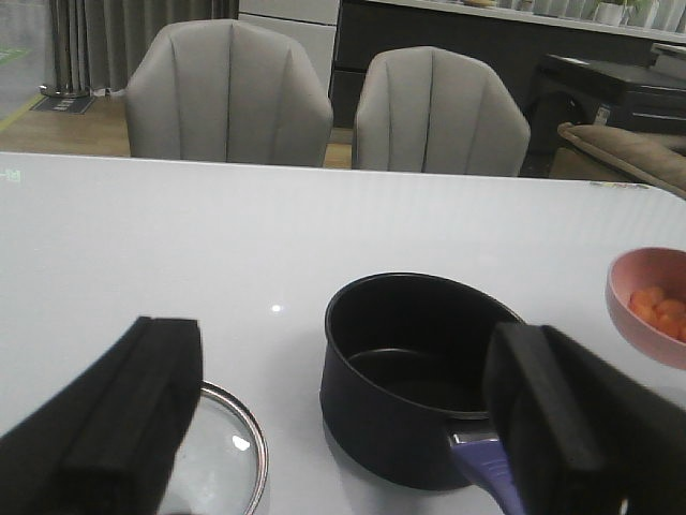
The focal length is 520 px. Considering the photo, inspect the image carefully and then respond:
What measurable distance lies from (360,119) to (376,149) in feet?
0.316

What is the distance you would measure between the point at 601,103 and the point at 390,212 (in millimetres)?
1568

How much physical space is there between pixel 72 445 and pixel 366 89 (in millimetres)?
1319

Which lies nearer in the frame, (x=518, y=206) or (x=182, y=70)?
(x=518, y=206)

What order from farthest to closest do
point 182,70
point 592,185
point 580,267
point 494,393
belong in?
point 182,70
point 592,185
point 580,267
point 494,393

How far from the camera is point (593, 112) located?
203.8 cm

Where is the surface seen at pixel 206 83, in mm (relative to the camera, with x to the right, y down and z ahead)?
(-339, -371, 1301)

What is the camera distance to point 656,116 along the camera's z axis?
1.969 m

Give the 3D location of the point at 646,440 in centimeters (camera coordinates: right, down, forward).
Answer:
(4.0, 2.7, 7.0)

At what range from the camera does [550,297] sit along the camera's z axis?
648mm

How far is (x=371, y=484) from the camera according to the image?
0.379m

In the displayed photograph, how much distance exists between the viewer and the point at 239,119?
1.350 meters

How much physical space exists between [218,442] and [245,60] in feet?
3.636

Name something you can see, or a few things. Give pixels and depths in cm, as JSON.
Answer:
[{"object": "lid", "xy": [230, 452], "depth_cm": 39.0}]

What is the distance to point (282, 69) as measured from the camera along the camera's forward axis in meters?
1.319

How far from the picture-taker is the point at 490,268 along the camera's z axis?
0.696 meters

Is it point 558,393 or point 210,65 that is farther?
point 210,65

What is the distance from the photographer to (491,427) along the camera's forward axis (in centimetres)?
33.7
